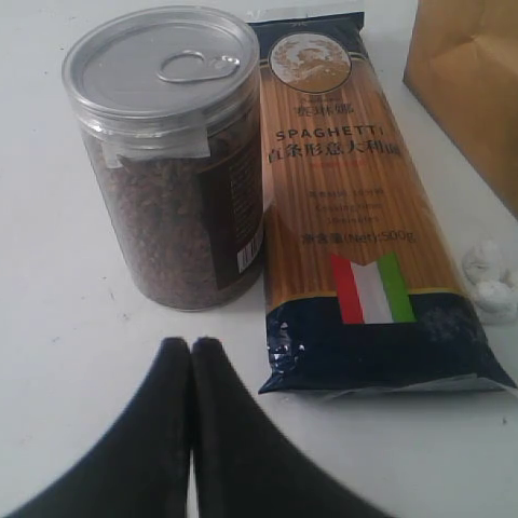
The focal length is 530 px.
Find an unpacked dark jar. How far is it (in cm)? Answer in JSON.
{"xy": [167, 162], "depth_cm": 19.0}
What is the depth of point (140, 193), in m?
0.204
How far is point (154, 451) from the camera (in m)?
0.074
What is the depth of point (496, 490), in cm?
19.5
